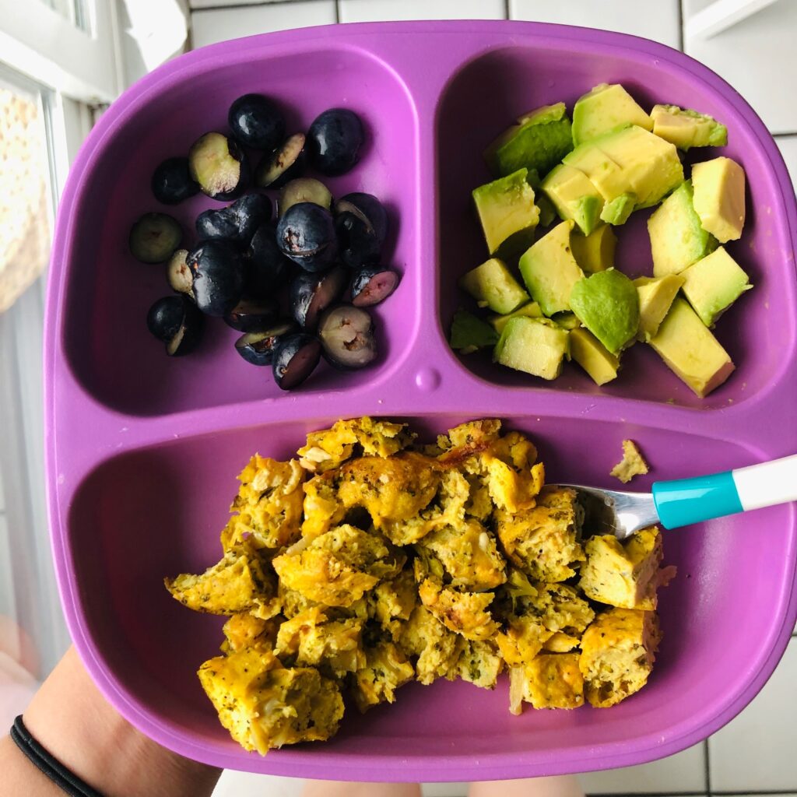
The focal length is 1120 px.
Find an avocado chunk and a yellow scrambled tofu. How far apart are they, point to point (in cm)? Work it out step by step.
Avocado chunk: pixel (692, 350), depth ≈ 26.8 cm
Yellow scrambled tofu: pixel (416, 581), depth ≈ 27.5 cm
Difference in the image plane ≈ 8.7 cm
Depth difference = 27.5 - 26.8 = 0.7 cm
Total distance = sqrt(difference in the image plane^2 + depth difference^2) = sqrt(8.7^2 + 0.7^2) = 8.7 cm
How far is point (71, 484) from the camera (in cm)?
26.8
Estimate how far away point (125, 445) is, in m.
0.269
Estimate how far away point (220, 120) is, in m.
0.277
